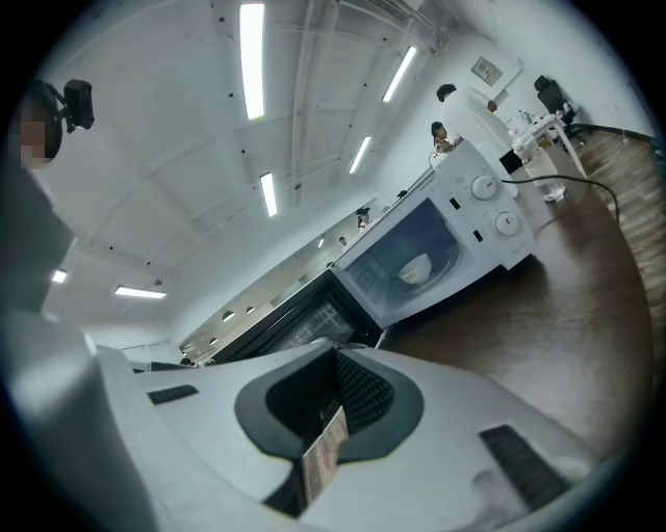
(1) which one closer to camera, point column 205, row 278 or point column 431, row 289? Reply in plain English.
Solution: Closer: point column 431, row 289
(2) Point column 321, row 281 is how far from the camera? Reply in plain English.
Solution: I'd estimate 38 centimetres.
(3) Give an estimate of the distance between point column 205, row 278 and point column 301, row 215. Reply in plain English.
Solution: Close to 303 centimetres.
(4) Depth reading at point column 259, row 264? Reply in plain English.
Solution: The depth is 378 centimetres.
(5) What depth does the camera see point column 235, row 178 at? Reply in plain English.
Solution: The camera is 249 centimetres from point column 235, row 178.
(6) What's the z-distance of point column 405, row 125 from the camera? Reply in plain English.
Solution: About 302 centimetres from the camera.
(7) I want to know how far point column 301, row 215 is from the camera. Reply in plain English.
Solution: Point column 301, row 215 sits about 429 centimetres away.
